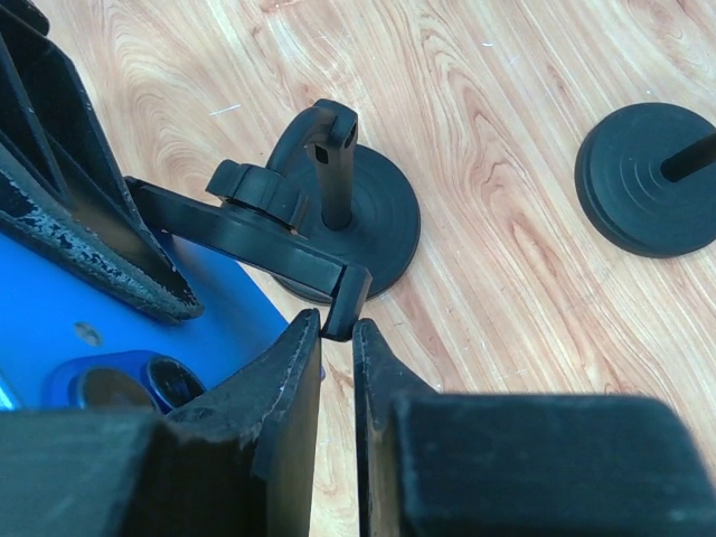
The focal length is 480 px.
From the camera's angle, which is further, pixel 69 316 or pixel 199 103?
pixel 199 103

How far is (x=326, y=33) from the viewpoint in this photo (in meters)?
0.357

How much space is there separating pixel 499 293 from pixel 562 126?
0.439 feet

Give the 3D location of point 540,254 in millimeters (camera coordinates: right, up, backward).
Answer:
(127, 10, -333)

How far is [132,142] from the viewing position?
13.29 inches

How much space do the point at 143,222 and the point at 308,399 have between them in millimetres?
70

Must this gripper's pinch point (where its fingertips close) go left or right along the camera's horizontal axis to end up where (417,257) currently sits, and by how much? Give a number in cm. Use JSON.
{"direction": "right", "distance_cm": 4.7}

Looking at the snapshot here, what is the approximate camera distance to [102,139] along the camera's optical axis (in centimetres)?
12.2

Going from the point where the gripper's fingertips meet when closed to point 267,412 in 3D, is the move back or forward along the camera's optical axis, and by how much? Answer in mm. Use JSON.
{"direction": "back", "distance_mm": 74}

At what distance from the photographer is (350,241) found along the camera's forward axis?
12.46 inches

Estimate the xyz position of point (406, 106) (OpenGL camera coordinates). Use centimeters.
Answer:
(3.5, 11.8, -34.9)

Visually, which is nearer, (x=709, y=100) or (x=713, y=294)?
(x=713, y=294)

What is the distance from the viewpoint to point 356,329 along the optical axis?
0.127 m

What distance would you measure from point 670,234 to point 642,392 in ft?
0.354

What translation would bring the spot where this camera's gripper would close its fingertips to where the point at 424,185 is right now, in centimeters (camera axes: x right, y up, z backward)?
(5.3, 7.6, -19.0)

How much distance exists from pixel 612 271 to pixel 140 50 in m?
0.375

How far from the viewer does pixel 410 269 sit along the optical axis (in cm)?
32.9

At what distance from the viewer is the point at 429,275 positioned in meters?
0.328

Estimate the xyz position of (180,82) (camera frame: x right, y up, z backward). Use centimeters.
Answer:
(-12.9, 13.5, -34.6)

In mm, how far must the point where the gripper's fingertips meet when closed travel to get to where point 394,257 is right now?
173

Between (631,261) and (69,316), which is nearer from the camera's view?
(69,316)

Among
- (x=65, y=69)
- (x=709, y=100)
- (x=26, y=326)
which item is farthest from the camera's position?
(x=709, y=100)

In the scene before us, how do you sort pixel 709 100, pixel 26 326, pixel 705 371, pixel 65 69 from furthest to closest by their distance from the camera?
pixel 709 100 > pixel 705 371 > pixel 65 69 > pixel 26 326

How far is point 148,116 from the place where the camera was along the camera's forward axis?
34.1cm

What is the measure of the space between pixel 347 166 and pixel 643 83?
276 millimetres

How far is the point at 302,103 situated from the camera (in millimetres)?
347

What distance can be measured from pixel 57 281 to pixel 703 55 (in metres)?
0.453
